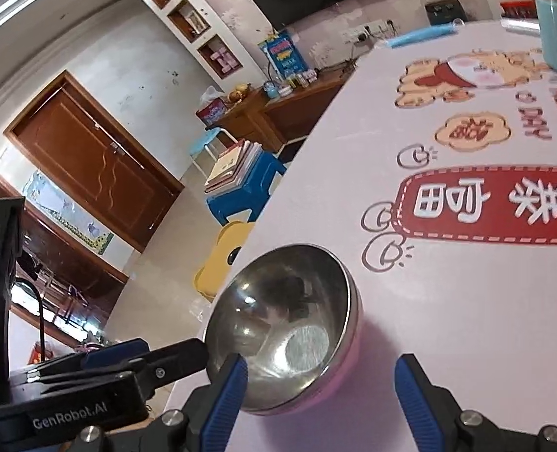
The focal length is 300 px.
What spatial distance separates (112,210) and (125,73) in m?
1.606

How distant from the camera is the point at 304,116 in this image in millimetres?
2194

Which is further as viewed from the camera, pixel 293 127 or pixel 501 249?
pixel 293 127

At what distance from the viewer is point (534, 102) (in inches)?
9.98

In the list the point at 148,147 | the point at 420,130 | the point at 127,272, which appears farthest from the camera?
the point at 148,147

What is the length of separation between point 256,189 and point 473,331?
109.4cm

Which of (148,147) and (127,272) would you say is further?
(148,147)

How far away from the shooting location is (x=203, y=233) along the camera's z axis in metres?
2.328

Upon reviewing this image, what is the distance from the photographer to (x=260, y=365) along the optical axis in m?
0.200

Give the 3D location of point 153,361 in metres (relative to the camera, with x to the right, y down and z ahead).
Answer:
(-0.065, 0.063, 0.129)

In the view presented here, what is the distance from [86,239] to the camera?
8.456ft

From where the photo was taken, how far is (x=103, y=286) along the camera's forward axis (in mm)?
3060

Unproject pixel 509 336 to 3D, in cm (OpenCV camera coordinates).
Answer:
(14.9, 6.6, 14.2)

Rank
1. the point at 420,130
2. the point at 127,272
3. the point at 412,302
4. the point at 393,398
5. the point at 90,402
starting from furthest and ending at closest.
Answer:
the point at 127,272, the point at 420,130, the point at 412,302, the point at 393,398, the point at 90,402

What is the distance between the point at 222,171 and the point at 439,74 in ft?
2.972

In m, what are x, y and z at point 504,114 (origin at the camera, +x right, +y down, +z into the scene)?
(0.261, -0.152, 0.270)

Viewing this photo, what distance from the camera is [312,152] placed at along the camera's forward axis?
0.449m

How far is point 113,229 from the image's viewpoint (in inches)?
110.92

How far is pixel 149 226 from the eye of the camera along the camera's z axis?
10.589ft

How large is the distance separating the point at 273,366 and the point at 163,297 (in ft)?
7.067

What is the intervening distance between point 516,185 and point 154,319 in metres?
2.247

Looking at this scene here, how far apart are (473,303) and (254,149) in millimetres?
1184

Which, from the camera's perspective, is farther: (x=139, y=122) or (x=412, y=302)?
(x=139, y=122)
